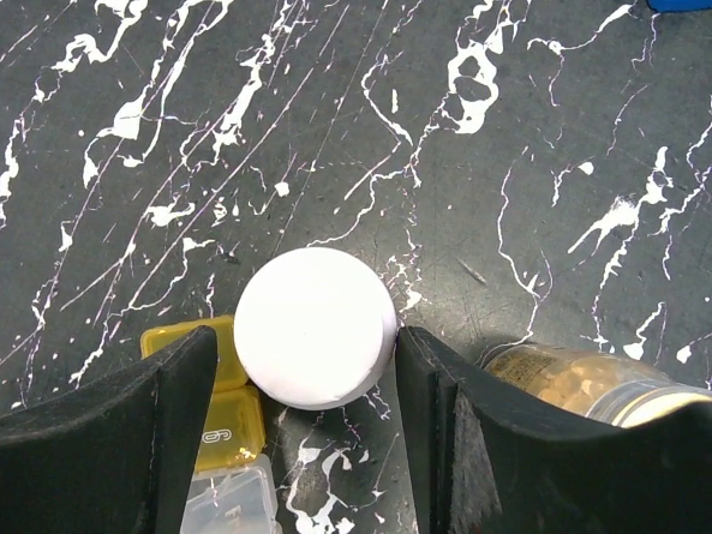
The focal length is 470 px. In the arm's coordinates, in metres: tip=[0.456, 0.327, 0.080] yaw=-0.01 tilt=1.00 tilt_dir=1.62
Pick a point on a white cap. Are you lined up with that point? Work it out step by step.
White cap: pixel (315, 318)
Going straight down, the gripper lands at: (305, 334)
Offset right in the picture ~ 0.006 m
Offset up in the picture ~ 0.004 m
Picture right, in the arm's axes = (cos(yaw), sin(yaw)) = (cos(-0.01), sin(-0.01)) = (1.000, -0.010)
Picture up, in the arm's axes = (-sin(yaw), cos(yaw)) = (0.010, 1.000)
Move = offset right * picture right + offset up * picture up = 0.006 * (1.000, -0.010) + 0.004 * (0.010, 1.000) = (0.006, 0.004) m
New position = tip + move = (0.456, 0.327) + (0.006, 0.004) = (0.462, 0.331) m
Distance to move = sqrt(0.006**2 + 0.004**2) = 0.007 m
Lined up (within 0.02 m)? 0.007 < 0.02, so yes
